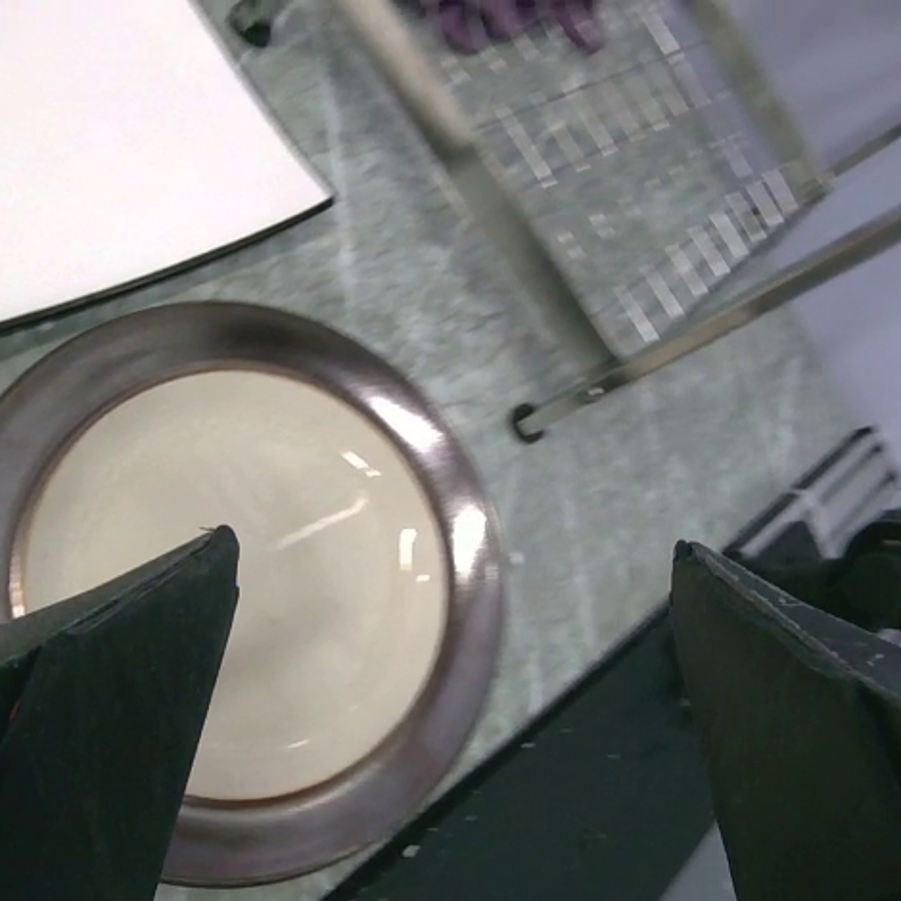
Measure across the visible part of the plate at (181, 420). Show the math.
Actual span ≈ 21.7 cm
Edge pixels: (28, 372), (436, 780)
Span in pixels = √((436 − 28)² + (780 − 372)²) = 577 px
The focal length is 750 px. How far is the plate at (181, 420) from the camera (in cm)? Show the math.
Distance = focal length × actual span ÷ span in pixels = 750 × 21.7 ÷ 577 = 28.2 cm
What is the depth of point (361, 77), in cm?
43.6
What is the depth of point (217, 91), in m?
0.35
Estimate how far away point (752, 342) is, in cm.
61.8
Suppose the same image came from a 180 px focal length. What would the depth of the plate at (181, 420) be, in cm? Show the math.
Distance = focal length × actual span ÷ span in pixels = 180 × 21.7 ÷ 577 = 6.8 cm
